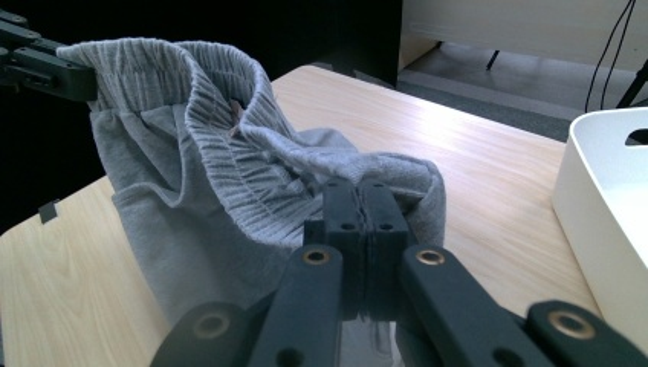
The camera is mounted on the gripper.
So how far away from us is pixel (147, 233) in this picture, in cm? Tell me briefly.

21.9 cm from the camera.

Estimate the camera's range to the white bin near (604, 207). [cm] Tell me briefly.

Estimated at 23.2 cm.

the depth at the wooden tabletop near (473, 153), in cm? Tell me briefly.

Depth: 42.1 cm.

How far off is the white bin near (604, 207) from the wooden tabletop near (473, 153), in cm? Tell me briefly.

The distance is about 19.6 cm.

